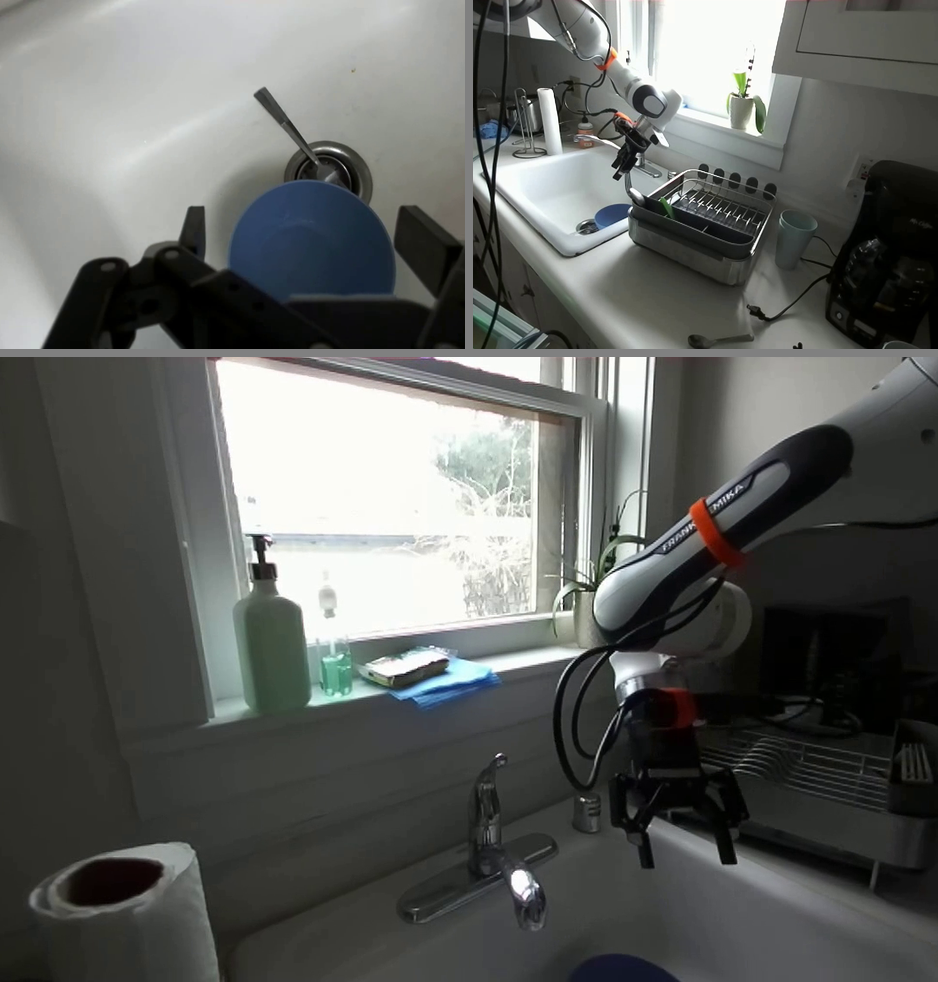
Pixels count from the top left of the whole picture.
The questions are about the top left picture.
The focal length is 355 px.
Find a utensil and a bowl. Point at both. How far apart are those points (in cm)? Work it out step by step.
Utensil: at (283, 118), depth ≈ 46.9 cm
Bowl: at (310, 238), depth ≈ 42.8 cm
Difference in the image plane ≈ 15.3 cm
Depth difference = 46.9 - 42.8 = 4.1 cm
Distance = √(difference in the image plane² + depth difference²) = √(15.3² + 4.1²) = 15.8 cm
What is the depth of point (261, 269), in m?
0.41
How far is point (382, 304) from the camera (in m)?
0.09
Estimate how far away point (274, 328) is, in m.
0.07
